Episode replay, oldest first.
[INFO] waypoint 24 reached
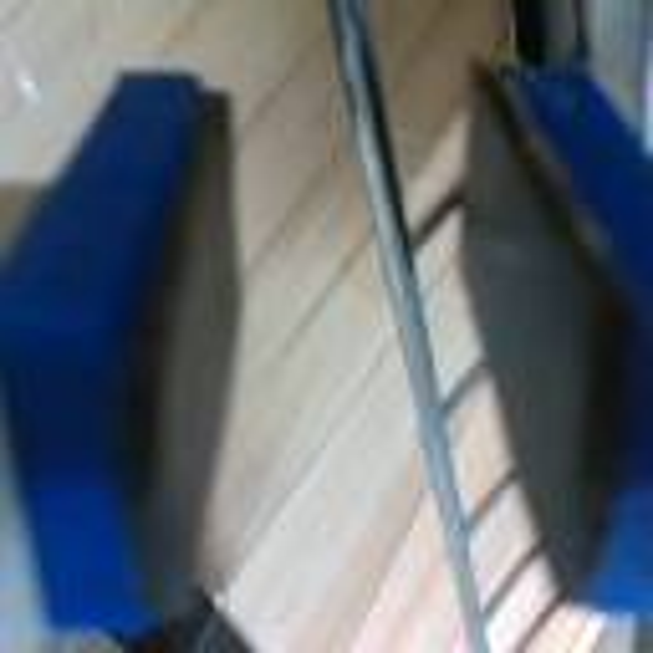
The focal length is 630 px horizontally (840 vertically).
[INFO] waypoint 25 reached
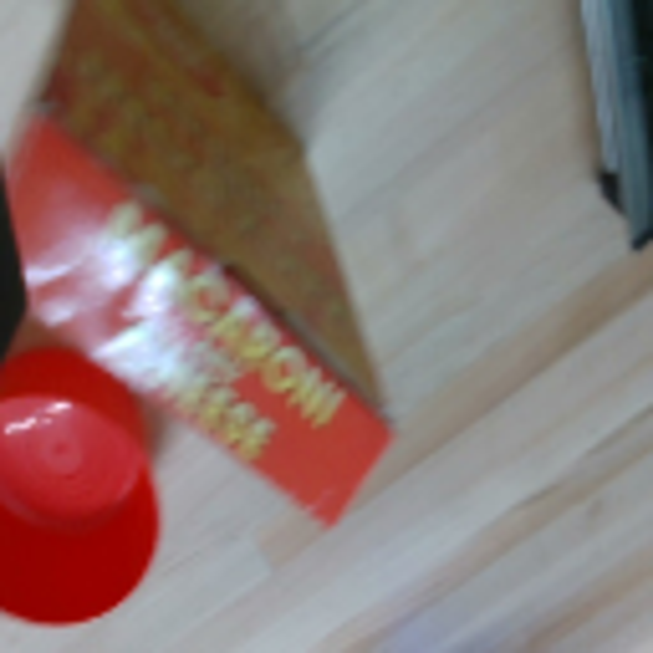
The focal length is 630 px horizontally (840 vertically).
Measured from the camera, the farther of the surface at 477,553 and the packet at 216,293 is the surface at 477,553.
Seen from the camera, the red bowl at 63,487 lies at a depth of 0.387 metres.
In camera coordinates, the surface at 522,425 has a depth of 0.443 metres.
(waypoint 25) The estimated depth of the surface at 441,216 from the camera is 0.363 metres.
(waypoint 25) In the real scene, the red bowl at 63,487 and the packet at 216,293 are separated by 0.265 metres, point to point.
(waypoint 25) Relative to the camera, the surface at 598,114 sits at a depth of 0.351 metres.
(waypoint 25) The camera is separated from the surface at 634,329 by 0.425 metres.
